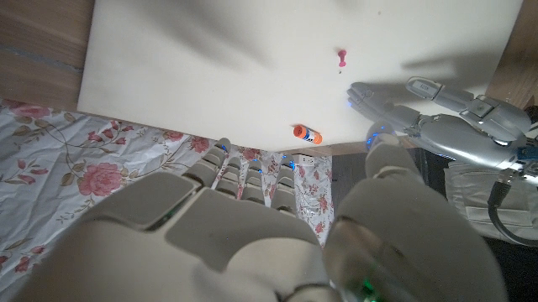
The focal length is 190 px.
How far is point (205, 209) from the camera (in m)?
0.065
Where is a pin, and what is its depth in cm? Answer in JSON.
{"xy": [342, 58], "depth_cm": 20.5}
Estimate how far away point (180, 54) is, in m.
0.209
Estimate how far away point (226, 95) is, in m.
0.300
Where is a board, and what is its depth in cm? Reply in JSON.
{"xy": [251, 58], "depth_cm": 21.3}
